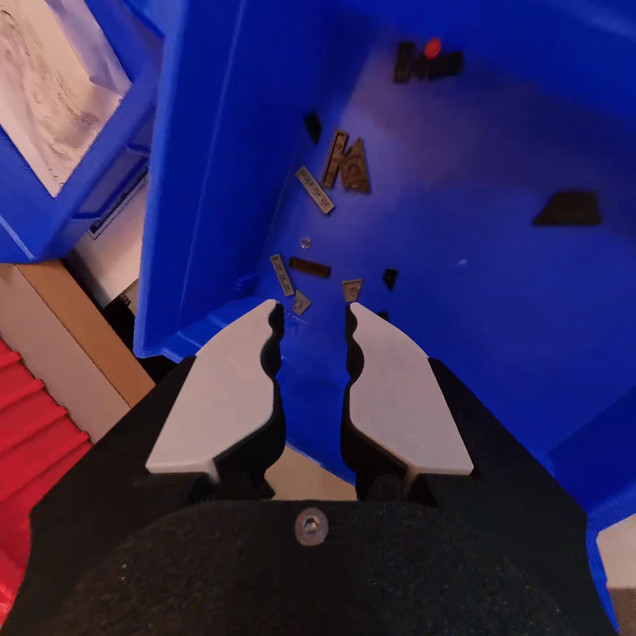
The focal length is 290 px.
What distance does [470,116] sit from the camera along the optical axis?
16.2 cm

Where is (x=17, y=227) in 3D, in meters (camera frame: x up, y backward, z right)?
(0.070, -0.229, -0.235)

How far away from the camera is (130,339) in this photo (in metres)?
0.303

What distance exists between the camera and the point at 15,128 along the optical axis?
0.799 feet

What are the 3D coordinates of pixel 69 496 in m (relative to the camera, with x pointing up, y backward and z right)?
(-0.035, -0.054, -0.048)

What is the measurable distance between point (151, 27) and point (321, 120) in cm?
9.2

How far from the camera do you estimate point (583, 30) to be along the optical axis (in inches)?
4.33

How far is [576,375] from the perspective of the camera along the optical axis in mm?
190

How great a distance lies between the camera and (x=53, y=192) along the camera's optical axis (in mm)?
255

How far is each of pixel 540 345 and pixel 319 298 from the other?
0.153 meters

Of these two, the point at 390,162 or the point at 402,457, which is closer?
the point at 402,457

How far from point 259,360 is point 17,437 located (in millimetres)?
294

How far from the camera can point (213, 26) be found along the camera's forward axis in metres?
0.108

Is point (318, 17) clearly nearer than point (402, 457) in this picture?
No

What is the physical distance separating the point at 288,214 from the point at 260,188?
0.106 ft

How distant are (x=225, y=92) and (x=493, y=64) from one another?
132 mm

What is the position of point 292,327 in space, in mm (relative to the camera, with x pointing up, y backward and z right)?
(-8, -237, -20)

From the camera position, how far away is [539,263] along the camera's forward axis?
17.5 centimetres

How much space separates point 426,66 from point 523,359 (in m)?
0.186

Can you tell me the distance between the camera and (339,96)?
177mm

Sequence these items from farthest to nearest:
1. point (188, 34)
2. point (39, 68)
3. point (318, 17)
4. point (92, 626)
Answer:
point (39, 68), point (318, 17), point (188, 34), point (92, 626)

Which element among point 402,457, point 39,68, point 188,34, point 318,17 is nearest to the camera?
point 402,457

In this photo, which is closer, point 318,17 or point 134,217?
point 318,17
